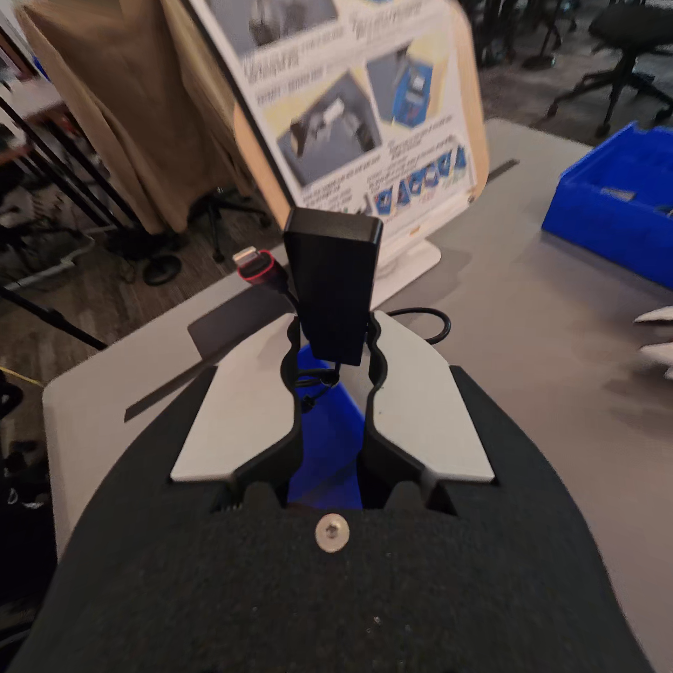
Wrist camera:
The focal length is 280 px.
### Say the depth of point [582, 394]. [centimetres]
Roughly 37.9 centimeters from the viewpoint.

### Checking: how far is point [582, 394] from point [325, 252]? [centimetres]
My estimate is 44.9 centimeters.

### Depth order question: does point [642, 506] come after point [559, 232] going away from the camera? Answer yes or no.
No

### Estimate, in the real 3D scene, the distance from point [345, 41] to point [404, 418]. [centimetres]
Straight line: 40.1 centimeters.

### Which has the lower depth value, point [404, 418] or point [76, 107]?
Point [404, 418], I think.

